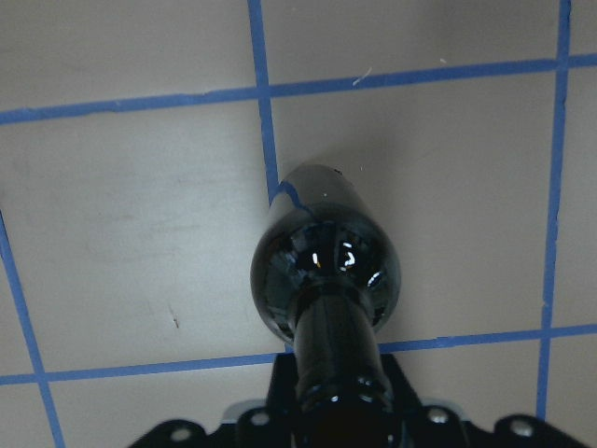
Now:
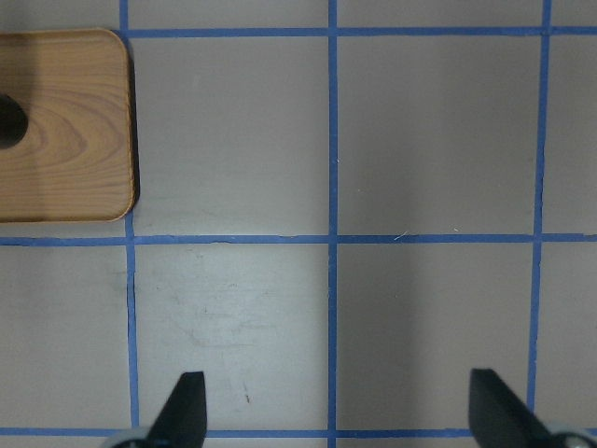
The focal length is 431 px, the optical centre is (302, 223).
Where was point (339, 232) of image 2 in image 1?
[271, 81]
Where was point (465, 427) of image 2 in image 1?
[464, 332]
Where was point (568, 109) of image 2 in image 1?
out of view
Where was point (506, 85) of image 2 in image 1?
out of view
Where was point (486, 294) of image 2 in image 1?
[488, 153]
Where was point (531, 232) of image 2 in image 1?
[553, 55]
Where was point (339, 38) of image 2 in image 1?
out of view
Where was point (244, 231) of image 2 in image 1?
[133, 93]
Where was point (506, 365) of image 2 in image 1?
[516, 248]
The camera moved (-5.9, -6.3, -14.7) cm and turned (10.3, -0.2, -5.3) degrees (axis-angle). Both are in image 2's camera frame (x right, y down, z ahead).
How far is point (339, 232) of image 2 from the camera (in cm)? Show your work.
Match in image 1: (271, 81)
Lens distortion: small
Without the rotation = (271, 81) rotated by (-10.3, 0.2, 5.3) degrees = (283, 161)
Disparity in y = 161 - 232 = -71 px
Pixels from centre = 161 - 223 = -62 px
Depth = (focal length * move down - pixels from centre * move ahead) / disparity = (431 * (-6.3) - (-62) * (-14.7)) / (-71) = (-2715.3 - 911.4) / (-71) = -3626.7 / (-71) = 51.1 cm
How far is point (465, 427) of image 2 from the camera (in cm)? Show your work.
Match in image 1: (464, 332)
Lens distortion: small
Without the rotation = (464, 332) rotated by (-10.3, 0.2, 5.3) degrees = (462, 436)
Disparity in y = 436 - 427 = 9 px, too small to triangulate
Depth ≈ 52.2 cm
